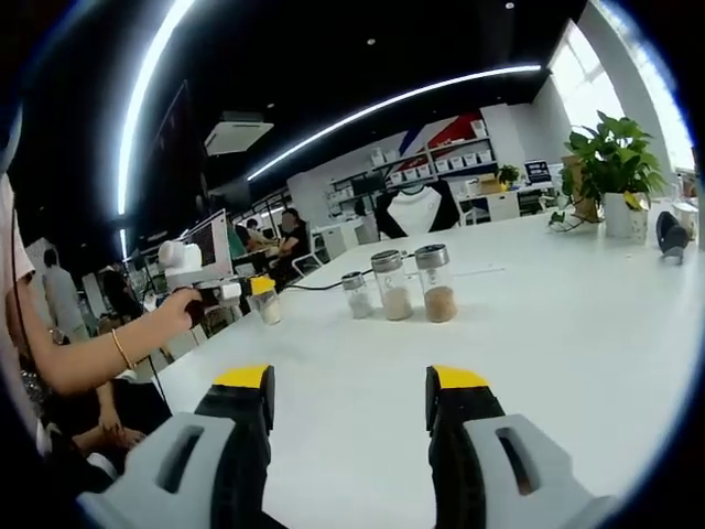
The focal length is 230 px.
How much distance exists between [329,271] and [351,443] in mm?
782

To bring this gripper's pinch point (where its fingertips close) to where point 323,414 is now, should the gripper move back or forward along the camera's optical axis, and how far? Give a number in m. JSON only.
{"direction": "forward", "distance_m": 0.111}

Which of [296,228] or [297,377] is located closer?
[297,377]

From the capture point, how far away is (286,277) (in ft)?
7.467

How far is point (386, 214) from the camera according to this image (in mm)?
1315

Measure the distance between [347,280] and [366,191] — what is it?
367.5cm

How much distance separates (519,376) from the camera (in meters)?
0.187

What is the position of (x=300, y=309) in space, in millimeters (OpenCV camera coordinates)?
(-135, 125, 626)

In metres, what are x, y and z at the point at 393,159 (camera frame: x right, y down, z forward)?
(1.047, -2.441, 4.966)

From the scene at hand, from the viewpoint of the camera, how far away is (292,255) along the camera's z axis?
7.593 ft

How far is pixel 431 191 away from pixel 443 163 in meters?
3.895

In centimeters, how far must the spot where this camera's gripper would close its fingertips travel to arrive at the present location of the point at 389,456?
13.2

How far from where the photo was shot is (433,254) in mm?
338

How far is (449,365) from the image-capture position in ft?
0.846

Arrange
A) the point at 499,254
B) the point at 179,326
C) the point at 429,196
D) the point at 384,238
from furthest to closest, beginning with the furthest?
the point at 384,238 > the point at 429,196 > the point at 499,254 > the point at 179,326

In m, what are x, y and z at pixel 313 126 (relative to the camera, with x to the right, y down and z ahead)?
(-0.671, -2.610, 3.820)

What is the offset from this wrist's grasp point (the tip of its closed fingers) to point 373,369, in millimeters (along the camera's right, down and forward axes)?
(24, 93, 174)

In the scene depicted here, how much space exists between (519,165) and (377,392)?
518.1 cm

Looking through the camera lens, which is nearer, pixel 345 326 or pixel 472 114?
pixel 345 326

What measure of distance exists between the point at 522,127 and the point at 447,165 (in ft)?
6.661

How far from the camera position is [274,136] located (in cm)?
367.3

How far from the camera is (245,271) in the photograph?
203.9cm

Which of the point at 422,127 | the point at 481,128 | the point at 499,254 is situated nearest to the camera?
the point at 499,254

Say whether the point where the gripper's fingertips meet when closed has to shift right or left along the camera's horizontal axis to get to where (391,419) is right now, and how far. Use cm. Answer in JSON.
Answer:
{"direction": "right", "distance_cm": 3.5}

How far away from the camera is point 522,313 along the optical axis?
287mm

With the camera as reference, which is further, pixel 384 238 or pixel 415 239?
pixel 384 238

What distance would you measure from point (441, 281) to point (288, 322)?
0.383 m
